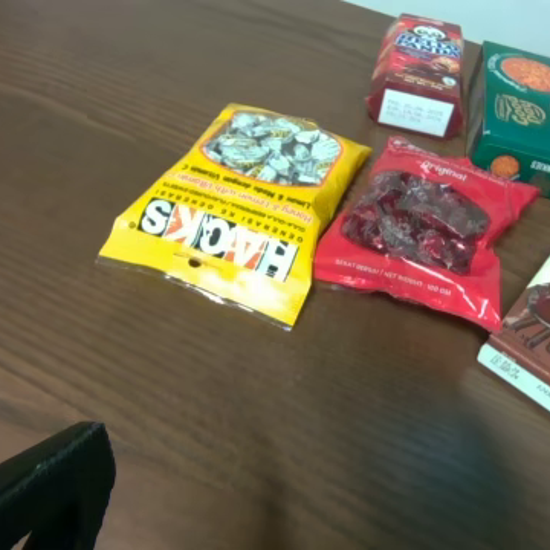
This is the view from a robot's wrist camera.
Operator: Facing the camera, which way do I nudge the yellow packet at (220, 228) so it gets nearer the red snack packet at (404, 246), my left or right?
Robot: left
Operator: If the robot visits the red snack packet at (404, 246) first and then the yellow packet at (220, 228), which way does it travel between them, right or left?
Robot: left
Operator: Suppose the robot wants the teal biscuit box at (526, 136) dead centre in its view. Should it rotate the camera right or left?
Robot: right
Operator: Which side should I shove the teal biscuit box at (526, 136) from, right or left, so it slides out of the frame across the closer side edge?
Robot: left
